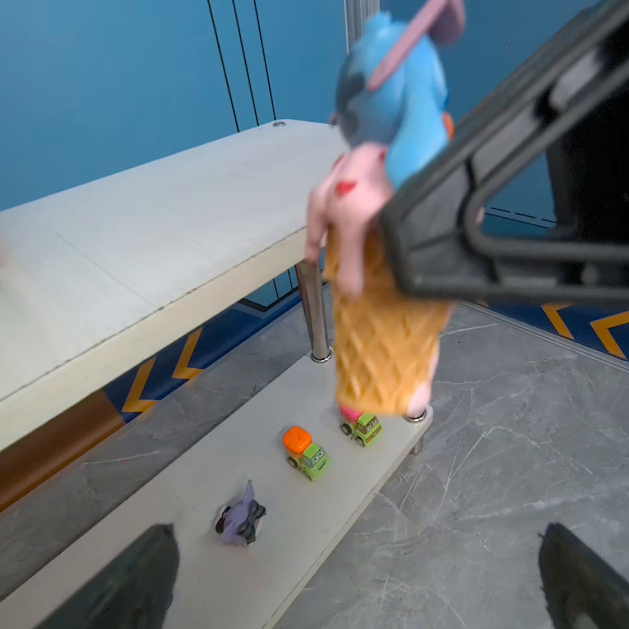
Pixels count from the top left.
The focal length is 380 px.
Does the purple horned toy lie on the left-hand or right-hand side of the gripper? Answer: Left, judging by the image.
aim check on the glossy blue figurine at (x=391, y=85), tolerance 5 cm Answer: No
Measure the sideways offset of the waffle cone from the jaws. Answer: 0.6 cm right, more or less.
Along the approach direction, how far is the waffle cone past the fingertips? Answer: About 0.6 cm along the axis.
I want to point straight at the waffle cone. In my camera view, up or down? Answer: Move the hand up.
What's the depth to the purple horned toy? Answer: It's roughly 33.8 cm from the lens.
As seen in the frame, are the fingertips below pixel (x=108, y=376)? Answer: Yes.
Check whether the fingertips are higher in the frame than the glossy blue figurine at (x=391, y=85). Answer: No.
